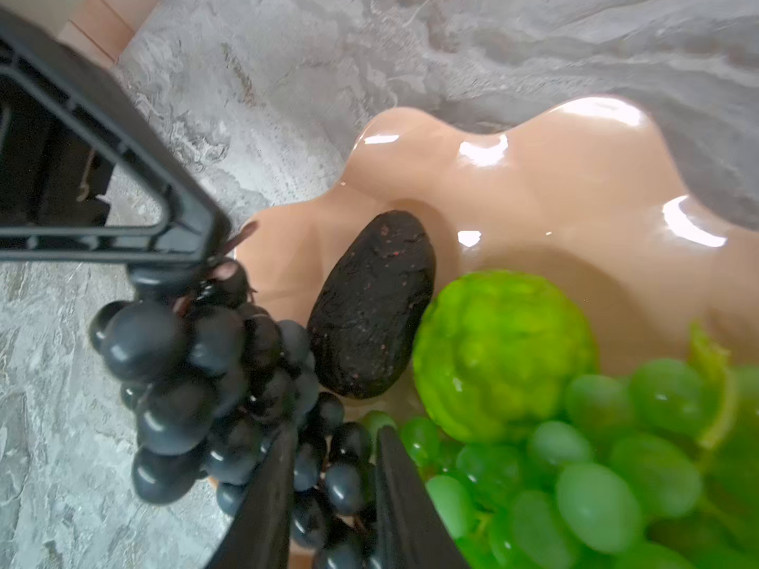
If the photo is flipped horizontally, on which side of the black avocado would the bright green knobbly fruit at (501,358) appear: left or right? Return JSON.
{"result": "left"}
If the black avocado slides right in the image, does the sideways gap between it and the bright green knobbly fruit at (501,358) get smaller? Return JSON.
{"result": "yes"}
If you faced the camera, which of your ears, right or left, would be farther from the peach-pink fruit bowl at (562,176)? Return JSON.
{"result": "right"}
